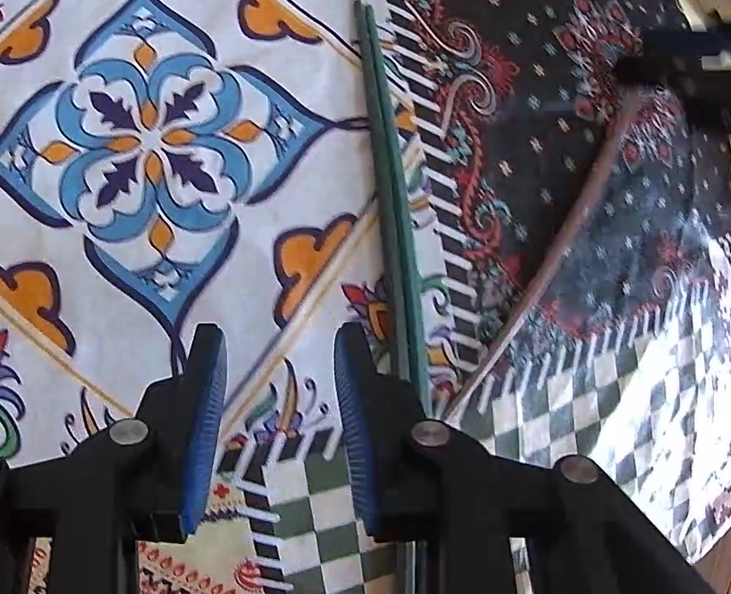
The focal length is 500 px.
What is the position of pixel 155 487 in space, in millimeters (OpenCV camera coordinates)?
(-32, 32, 70)

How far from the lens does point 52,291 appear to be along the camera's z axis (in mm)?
130

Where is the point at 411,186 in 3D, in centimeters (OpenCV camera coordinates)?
(1.7, -3.9, 17.6)

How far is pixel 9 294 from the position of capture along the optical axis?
0.12 metres

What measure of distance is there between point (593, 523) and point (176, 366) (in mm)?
123

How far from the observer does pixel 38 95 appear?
126 millimetres

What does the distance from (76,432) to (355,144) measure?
0.14 metres

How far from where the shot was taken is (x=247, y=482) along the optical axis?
6.01 inches

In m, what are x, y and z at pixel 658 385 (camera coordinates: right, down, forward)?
(0.157, 0.052, 0.229)

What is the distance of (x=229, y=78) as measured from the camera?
151 mm

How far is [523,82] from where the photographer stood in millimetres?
199

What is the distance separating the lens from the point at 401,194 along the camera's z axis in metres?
0.17

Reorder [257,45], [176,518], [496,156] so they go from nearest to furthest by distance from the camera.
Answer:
[176,518] < [257,45] < [496,156]

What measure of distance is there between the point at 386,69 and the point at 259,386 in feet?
0.40

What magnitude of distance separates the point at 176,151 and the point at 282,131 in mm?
36

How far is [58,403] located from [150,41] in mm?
125

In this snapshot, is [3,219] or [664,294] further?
[664,294]

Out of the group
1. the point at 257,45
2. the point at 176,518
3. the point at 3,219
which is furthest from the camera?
the point at 257,45

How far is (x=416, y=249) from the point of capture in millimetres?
176

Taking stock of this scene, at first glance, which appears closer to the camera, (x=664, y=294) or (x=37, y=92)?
(x=37, y=92)

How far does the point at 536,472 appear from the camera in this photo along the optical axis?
0.268 ft

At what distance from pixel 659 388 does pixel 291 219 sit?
0.691 feet
